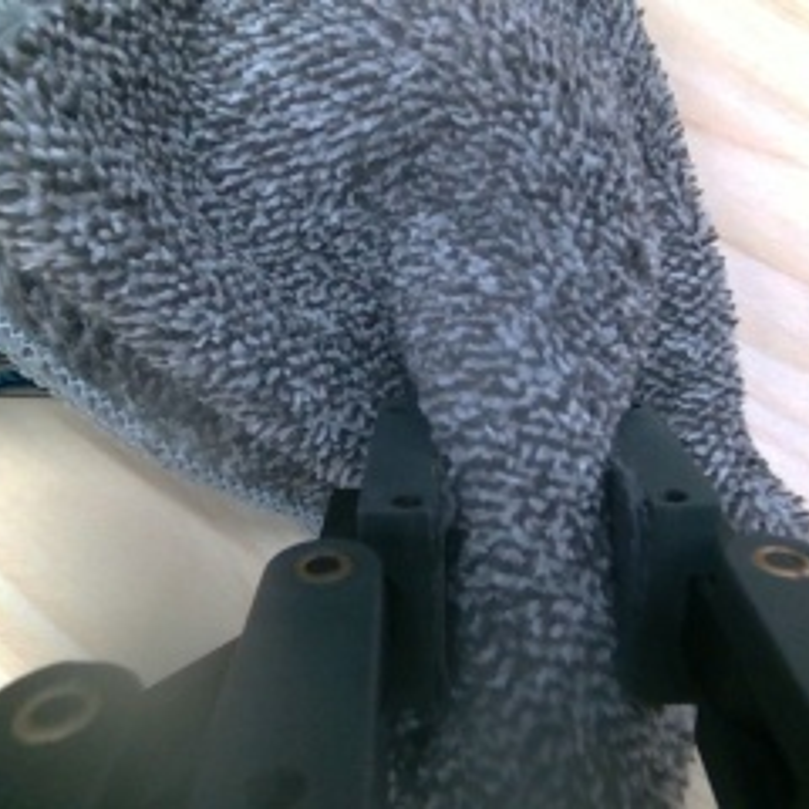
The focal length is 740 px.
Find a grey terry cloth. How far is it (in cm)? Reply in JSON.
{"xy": [278, 210], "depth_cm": 10.0}
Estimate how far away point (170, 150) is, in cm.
9.5
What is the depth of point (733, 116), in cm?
13.7
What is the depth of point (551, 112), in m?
0.097
